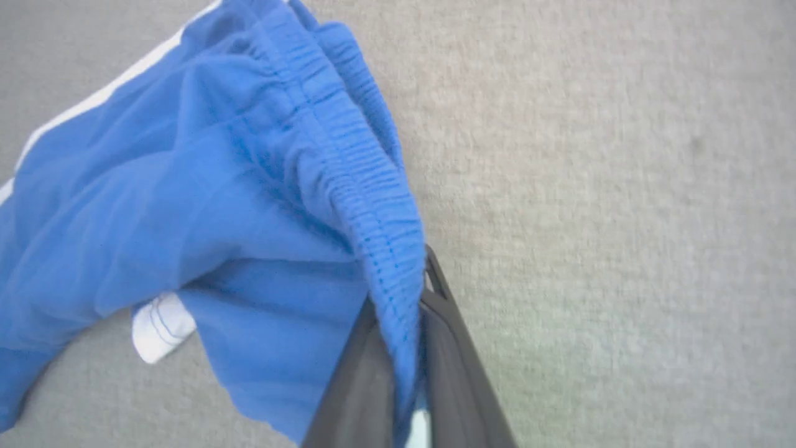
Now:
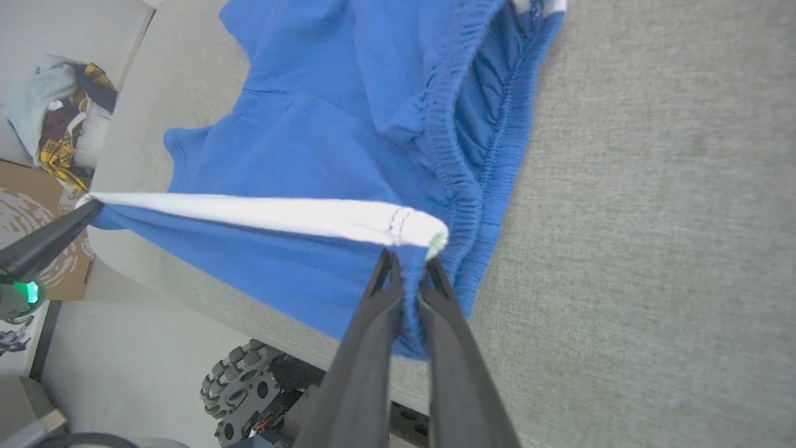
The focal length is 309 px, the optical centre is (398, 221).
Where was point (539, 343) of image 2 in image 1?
out of view
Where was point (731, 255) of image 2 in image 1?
out of view
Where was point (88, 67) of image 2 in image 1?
out of view
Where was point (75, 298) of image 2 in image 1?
out of view
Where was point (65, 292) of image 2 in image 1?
out of view
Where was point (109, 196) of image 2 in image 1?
out of view
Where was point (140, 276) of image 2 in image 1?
out of view
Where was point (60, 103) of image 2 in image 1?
out of view
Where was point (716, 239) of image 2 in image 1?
out of view
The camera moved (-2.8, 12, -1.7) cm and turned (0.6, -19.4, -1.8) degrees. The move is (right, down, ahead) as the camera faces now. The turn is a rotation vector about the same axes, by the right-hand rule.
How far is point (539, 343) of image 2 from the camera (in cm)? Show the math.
Same point in image 1: out of view, so can't triangulate
Depth ≈ 13.0 cm
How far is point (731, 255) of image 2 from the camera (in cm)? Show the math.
Same point in image 1: out of view, so can't triangulate
Depth ≈ 10.3 cm
